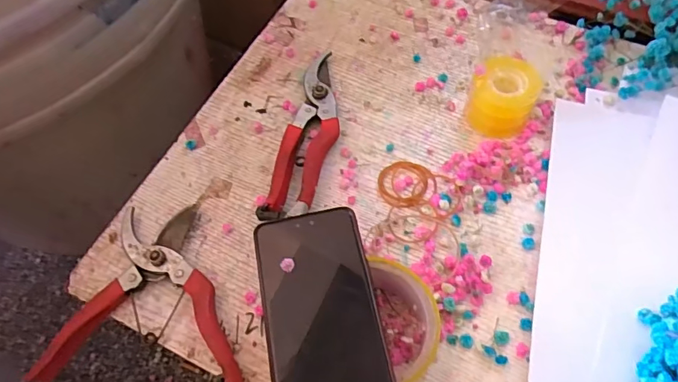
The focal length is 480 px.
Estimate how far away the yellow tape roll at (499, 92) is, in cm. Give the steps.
Opposite edges: (503, 55), (503, 138)
Real size across the line of sight ≈ 7.6 cm
Size in pixels = 138 - 55 = 83 px
Depth = focal length * real size / size in pixels = 480 * 7.6 / 83 = 44.0 cm
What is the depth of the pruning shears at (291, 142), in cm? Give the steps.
Opposite edges: (329, 52), (268, 221)
Real size across the line of sight ≈ 16.8 cm
Size in pixels = sqrt((329 - 268)^2 + (221 - 52)^2) = 180 px
Depth = focal length * real size / size in pixels = 480 * 16.8 / 180 = 44.8 cm
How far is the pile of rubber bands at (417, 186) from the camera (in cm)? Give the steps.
Opposite edges: (377, 184), (436, 184)
Real size across the line of sight ≈ 5.3 cm
Size in pixels = 436 - 377 = 59 px
Depth = focal length * real size / size in pixels = 480 * 5.3 / 59 = 43.1 cm
